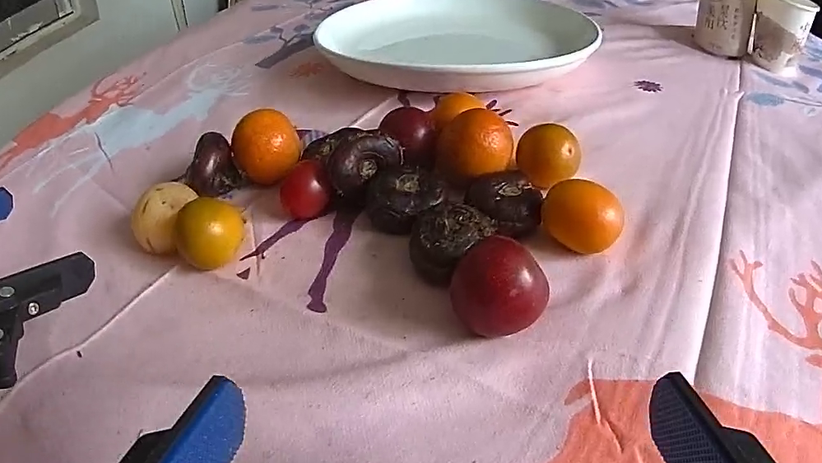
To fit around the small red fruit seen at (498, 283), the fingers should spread four centimetres.
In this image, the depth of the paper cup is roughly thirty-nine centimetres.
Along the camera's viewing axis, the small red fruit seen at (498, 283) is nineteen centimetres out.
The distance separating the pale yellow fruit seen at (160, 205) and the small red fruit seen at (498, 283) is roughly eighteen centimetres.
